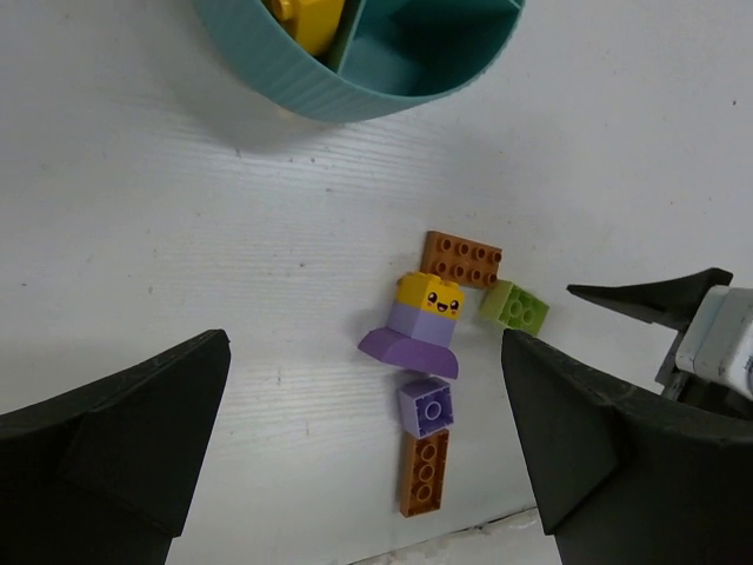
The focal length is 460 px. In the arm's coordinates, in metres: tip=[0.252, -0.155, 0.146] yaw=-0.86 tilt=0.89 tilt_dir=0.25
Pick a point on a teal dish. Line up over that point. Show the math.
Teal dish: pixel (401, 53)
Going straight down, the gripper lands at: (256, 293)
Error right in the picture ≈ 0.079 m
Error up in the picture ≈ 0.136 m
Picture right, in the arm's axes = (cos(yaw), sin(yaw)) = (cos(-0.86), sin(-0.86)) = (0.652, -0.758)
Picture up, in the arm's axes = (-sin(yaw), cos(yaw)) = (0.758, 0.652)
Move = error right × picture right + error up × picture up = 0.079 × (0.652, -0.758) + 0.136 × (0.758, 0.652) = (0.155, 0.029) m
New position = tip + move = (0.252, -0.155) + (0.155, 0.029) = (0.407, -0.126) m
Distance to move = √(0.155² + 0.029²) = 0.158 m
Lined up before moving (within 0.02 m)? 0.158 ≥ 0.02, so no
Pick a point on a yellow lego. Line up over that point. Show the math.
Yellow lego: pixel (421, 291)
Going straight down, the gripper lands at: (256, 293)
Error right in the picture ≈ 0.099 m
Error up in the picture ≈ -0.003 m
Picture right, in the arm's axes = (cos(yaw), sin(yaw)) = (cos(-0.86), sin(-0.86)) = (0.652, -0.758)
Picture up, in the arm's axes = (-sin(yaw), cos(yaw)) = (0.758, 0.652)
Move = error right × picture right + error up × picture up = 0.099 × (0.652, -0.758) + (-0.003) × (0.758, 0.652) = (0.062, -0.077) m
New position = tip + move = (0.252, -0.155) + (0.062, -0.077) = (0.314, -0.232) m
Distance to move = √(0.062² + (-0.077)²) = 0.099 m
Lined up before moving (within 0.02 m)? 0.099 ≥ 0.02, so no
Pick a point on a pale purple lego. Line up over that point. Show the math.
Pale purple lego: pixel (425, 399)
Going straight down, the gripper lands at: (256, 293)
Error right in the picture ≈ 0.111 m
Error up in the picture ≈ -0.081 m
Picture right, in the arm's axes = (cos(yaw), sin(yaw)) = (cos(-0.86), sin(-0.86)) = (0.652, -0.758)
Picture up, in the arm's axes = (-sin(yaw), cos(yaw)) = (0.758, 0.652)
Move = error right × picture right + error up × picture up = 0.111 × (0.652, -0.758) + (-0.081) × (0.758, 0.652) = (0.011, -0.137) m
New position = tip + move = (0.252, -0.155) + (0.011, -0.137) = (0.263, -0.292) m
Distance to move = √(0.011² + (-0.137)²) = 0.137 m
Lined up before moving (within 0.02 m)? 0.137 ≥ 0.02, so no
